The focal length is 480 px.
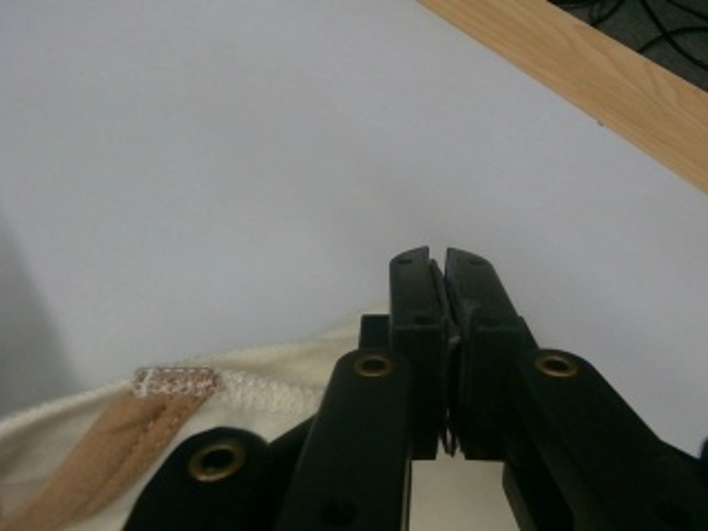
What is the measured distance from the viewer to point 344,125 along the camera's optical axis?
0.872 ft

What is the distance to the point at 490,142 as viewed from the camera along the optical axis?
252mm

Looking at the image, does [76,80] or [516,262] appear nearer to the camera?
[516,262]

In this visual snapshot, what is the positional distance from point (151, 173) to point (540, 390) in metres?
0.240

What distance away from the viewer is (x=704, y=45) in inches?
48.72

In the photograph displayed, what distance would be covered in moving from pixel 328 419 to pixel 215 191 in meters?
0.203

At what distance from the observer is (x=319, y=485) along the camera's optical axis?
0.052m

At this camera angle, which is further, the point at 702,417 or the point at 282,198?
the point at 282,198

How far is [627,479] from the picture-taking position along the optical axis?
4.9 centimetres

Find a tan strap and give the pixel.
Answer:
[129,428]

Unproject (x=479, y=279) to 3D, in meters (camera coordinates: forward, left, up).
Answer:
(0.093, -0.025, -0.003)

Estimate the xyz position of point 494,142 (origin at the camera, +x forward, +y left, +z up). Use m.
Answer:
(0.252, -0.075, 0.066)

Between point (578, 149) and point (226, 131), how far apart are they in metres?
0.190

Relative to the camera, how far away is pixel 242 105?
0.280 m

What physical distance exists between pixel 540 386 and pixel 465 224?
0.167m

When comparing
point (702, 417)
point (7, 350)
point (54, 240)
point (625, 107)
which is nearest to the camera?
point (702, 417)

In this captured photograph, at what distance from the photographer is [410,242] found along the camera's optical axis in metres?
0.223

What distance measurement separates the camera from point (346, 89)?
28.1cm
